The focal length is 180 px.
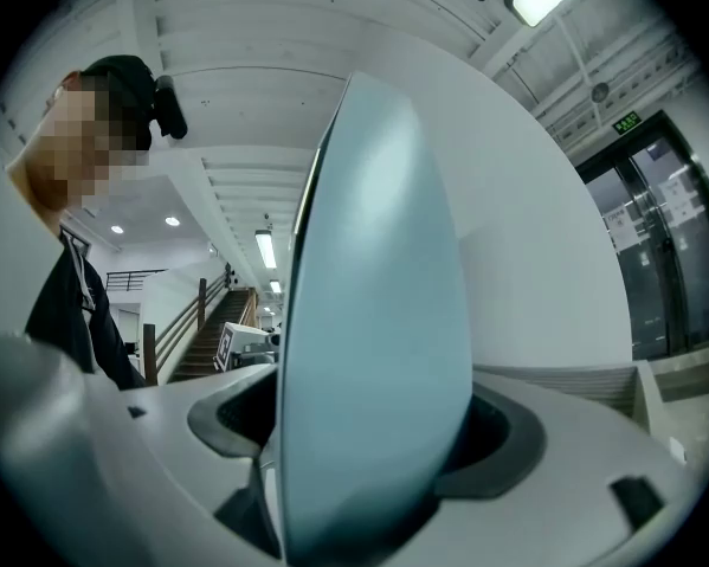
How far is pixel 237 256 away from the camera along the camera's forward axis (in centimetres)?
278.7

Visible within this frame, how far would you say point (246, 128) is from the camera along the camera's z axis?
95.6cm

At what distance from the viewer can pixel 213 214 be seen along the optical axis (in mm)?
1688

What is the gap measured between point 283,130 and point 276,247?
7.365 ft

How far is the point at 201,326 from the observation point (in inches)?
154.77

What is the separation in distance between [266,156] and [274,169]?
18.5 centimetres

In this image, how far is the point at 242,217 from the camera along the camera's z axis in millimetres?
2087

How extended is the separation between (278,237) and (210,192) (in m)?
1.320

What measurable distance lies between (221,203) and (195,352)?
3.667 metres

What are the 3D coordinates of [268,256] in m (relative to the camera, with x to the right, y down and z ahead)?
(-1.319, -0.412, 2.558)

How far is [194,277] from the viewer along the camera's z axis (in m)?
3.881

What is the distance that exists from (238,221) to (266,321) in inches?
124.05

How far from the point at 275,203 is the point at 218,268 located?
4.960 metres

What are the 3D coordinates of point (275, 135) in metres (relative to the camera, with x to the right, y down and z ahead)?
(-0.605, -1.119, 1.054)

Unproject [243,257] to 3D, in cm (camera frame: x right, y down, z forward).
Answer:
(-213.0, -49.1, 308.8)

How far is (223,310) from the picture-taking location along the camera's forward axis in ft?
15.016

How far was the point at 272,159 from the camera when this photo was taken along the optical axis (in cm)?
136.9

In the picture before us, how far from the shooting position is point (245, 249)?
2.907 meters
